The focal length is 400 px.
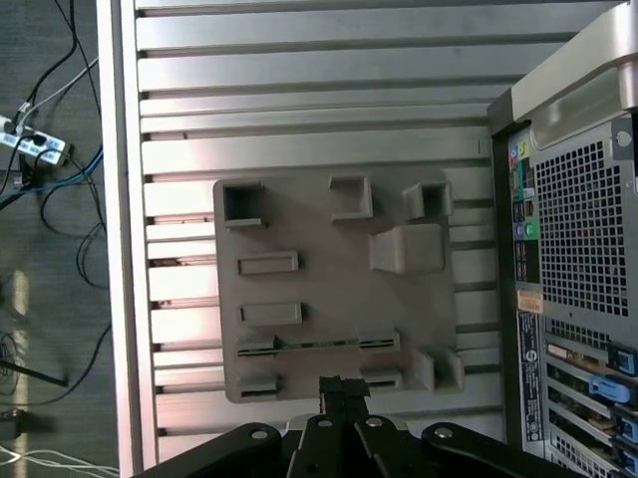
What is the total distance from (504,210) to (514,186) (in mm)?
24

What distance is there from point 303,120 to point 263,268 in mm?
144

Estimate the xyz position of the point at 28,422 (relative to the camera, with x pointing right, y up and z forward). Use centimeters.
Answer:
(-86.1, -53.1, 116.4)

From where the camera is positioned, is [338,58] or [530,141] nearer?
[530,141]

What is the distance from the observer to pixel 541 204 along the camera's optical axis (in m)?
0.317

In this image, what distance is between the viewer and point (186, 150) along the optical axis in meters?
0.371

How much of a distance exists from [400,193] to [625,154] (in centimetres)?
17.5

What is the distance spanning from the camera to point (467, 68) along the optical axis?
1.236 ft

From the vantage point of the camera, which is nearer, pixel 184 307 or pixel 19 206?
pixel 184 307

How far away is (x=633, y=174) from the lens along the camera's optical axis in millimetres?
223

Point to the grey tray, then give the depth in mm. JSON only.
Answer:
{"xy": [329, 274], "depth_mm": 364}

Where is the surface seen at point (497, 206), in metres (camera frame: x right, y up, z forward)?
(0.165, 0.035, 0.359)

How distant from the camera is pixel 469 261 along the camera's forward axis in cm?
37.5

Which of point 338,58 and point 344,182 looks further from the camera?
point 338,58

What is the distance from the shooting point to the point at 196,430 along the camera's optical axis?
36.9cm

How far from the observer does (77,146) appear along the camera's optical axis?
118.9cm

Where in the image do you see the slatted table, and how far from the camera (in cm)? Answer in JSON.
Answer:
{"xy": [300, 100], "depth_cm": 37.4}

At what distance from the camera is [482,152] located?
0.376 metres

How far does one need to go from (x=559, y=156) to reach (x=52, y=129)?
4.465 ft
